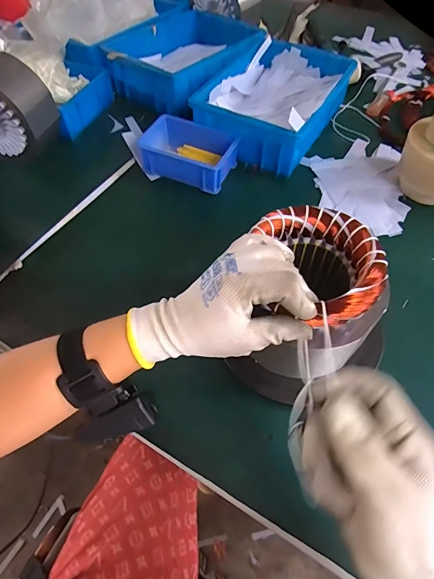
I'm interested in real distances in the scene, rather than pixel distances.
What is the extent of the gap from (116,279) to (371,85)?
2.179ft

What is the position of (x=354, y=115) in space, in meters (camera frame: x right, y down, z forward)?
(0.271, -0.341, 0.723)

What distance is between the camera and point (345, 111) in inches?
28.63

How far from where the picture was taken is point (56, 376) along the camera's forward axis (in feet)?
0.967

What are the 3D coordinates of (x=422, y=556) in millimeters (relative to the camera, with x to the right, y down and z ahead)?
(105, 137, 190)

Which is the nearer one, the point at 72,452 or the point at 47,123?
the point at 47,123

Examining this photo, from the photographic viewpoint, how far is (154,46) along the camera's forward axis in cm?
77.2

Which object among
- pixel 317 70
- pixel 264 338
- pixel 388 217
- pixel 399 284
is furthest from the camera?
pixel 317 70

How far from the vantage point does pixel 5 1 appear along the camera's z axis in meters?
0.784

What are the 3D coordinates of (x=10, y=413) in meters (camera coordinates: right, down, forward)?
(-0.162, 0.097, 0.290)

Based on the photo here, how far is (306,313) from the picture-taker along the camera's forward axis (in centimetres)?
28.5

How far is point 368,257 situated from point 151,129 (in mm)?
436

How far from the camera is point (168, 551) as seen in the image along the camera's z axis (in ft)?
1.633

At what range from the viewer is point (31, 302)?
0.497 metres

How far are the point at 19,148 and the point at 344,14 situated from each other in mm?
908

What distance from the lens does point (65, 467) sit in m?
1.049

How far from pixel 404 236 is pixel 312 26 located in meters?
0.687

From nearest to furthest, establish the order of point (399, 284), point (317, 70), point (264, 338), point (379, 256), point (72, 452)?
point (264, 338) < point (379, 256) < point (399, 284) < point (317, 70) < point (72, 452)

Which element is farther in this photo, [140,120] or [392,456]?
[140,120]

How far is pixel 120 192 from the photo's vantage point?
60.1 cm

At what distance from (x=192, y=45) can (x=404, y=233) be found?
0.648m

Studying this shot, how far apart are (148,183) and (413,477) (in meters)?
0.541

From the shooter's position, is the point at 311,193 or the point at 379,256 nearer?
the point at 379,256
